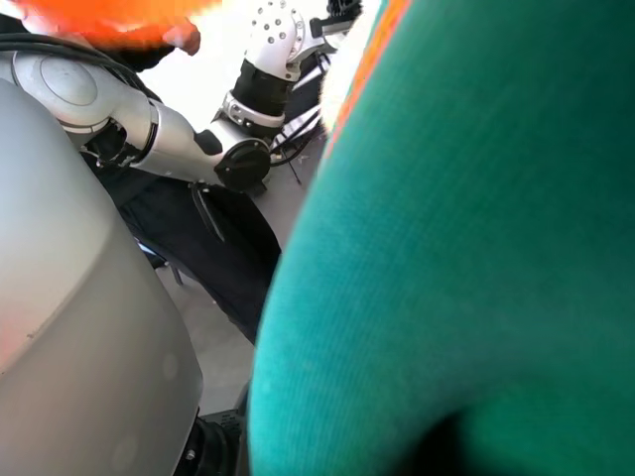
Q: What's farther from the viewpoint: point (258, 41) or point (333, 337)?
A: point (258, 41)
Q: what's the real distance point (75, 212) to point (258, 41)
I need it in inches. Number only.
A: 9.3
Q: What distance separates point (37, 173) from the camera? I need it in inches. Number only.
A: 8.9
